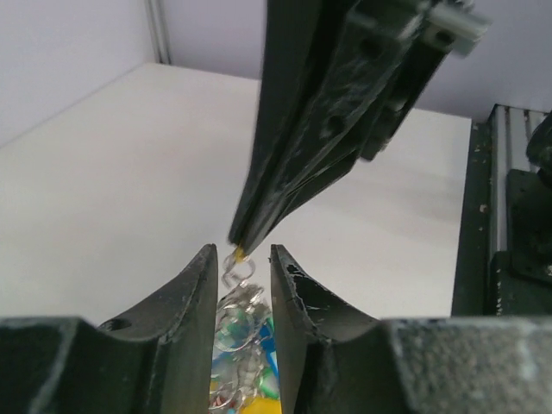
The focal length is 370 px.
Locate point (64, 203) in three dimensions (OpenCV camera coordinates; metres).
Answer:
(-0.292, -0.004, 0.491)

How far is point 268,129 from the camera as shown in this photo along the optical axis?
0.521 feet

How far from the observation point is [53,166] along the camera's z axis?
21.73 inches

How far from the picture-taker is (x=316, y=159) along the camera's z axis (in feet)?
0.520

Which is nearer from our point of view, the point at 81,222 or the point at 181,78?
the point at 81,222

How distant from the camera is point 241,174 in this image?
0.545 metres

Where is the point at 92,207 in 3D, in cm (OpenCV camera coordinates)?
(-25.0, 0.1, 48.8)

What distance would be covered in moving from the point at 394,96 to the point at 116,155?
51.7cm

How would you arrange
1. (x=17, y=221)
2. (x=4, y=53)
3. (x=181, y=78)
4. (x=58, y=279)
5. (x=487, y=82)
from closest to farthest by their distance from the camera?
(x=58, y=279) < (x=17, y=221) < (x=4, y=53) < (x=487, y=82) < (x=181, y=78)

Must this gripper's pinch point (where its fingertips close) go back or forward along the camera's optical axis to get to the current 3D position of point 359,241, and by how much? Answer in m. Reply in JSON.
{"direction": "forward", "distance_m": 0.302}

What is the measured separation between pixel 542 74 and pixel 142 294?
708 millimetres

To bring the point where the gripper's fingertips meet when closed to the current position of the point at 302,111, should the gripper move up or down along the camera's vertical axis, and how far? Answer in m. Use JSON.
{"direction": "up", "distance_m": 0.057}

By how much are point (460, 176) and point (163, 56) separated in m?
0.712

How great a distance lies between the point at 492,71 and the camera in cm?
66.8

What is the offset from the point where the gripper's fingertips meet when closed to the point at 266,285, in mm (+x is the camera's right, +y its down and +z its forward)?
(3, 65, 250)

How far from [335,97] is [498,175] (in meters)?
0.492

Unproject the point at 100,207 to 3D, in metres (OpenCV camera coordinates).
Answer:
(-0.239, 0.001, 0.489)

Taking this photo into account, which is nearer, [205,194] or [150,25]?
[205,194]

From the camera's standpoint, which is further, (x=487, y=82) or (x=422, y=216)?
(x=487, y=82)

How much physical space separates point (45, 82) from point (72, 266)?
0.404 m

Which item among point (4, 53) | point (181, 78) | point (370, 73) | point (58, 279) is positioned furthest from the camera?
point (181, 78)

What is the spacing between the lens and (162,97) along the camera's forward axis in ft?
2.397

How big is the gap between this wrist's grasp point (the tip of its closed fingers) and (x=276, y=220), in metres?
0.043

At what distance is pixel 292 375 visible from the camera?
0.258 feet

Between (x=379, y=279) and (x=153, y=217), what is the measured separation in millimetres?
285

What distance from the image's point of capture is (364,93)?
0.135 m

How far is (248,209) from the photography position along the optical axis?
17.5 centimetres
